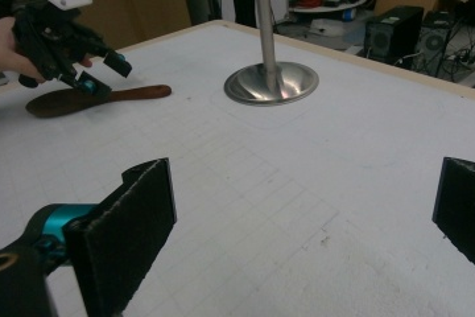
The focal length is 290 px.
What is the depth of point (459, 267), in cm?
20.2
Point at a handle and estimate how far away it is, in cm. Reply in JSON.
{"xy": [155, 91], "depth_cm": 43.7}
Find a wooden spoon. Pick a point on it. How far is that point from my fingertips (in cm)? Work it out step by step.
Where the fingertips would meet: at (295, 174), depth ≈ 11.2 cm
Wooden spoon: at (62, 102), depth ≈ 43.1 cm
Forward = object depth - fingertip depth = 43.1 - 11.2 = 31.9 cm
Right of the fingertips ≈ -32.7 cm
Down from the fingertips ≈ -9.1 cm
Straight-line distance = √(forward² + right² + down²) = √(31.9² + (-32.7)² + (-9.1)²) = 46.6 cm
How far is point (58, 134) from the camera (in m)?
0.39
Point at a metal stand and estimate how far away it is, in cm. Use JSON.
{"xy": [272, 82], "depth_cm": 43.0}
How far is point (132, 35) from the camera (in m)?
1.82
